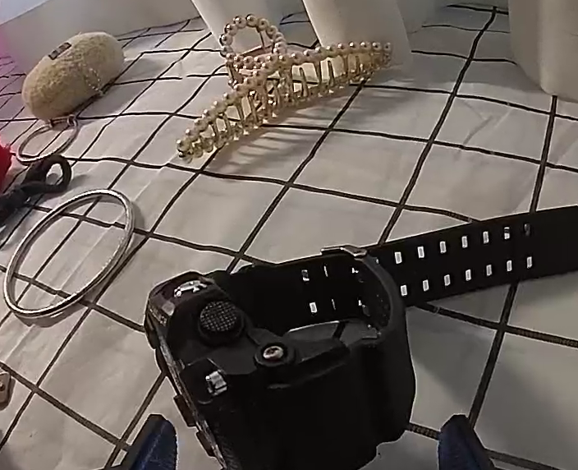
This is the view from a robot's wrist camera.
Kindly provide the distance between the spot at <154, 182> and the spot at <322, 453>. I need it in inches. Approximately 6.6 inches
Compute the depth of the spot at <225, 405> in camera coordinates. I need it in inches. Approximately 3.5 inches
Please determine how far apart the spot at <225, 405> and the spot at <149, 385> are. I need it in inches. Approximately 3.0 inches
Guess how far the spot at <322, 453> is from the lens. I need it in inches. Approximately 3.7 inches
